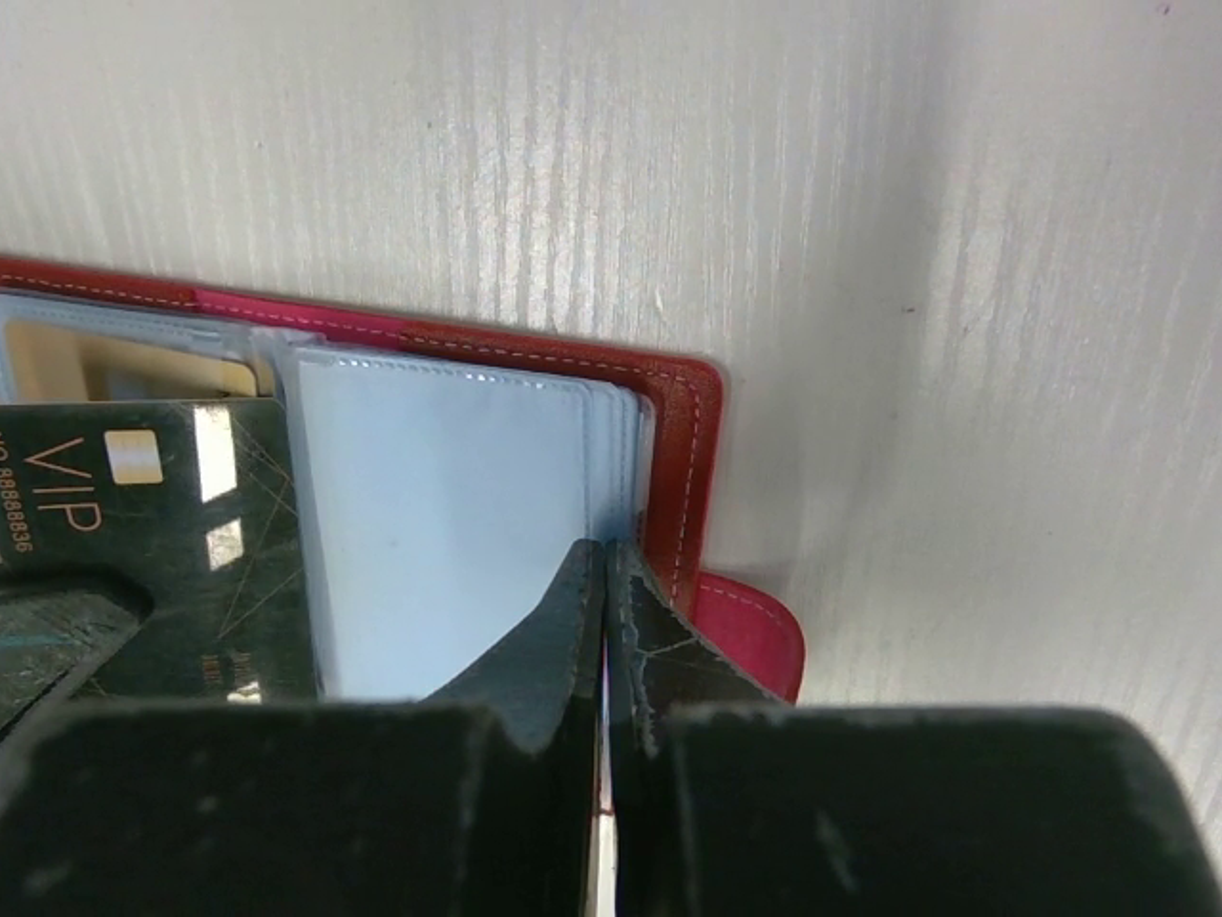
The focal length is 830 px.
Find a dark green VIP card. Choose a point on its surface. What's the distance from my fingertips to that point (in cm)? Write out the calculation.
Where the fingertips would meet: pixel (603, 554), depth ≈ 15.0 cm
Dark green VIP card: pixel (136, 488), depth ≈ 15.5 cm
Forward = object depth - fingertip depth = 15.5 - 15.0 = 0.5 cm
Right of the fingertips ≈ -8.8 cm
Down from the fingertips ≈ -1.2 cm
Straight-line distance = √(forward² + right² + down²) = √(0.5² + (-8.8)² + (-1.2)²) = 8.9 cm
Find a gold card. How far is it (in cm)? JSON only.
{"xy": [67, 363], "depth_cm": 15.9}
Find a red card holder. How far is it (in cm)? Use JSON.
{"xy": [737, 616], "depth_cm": 15.5}
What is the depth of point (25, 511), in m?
0.152
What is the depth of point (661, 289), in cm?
13.5
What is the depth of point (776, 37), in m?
0.116
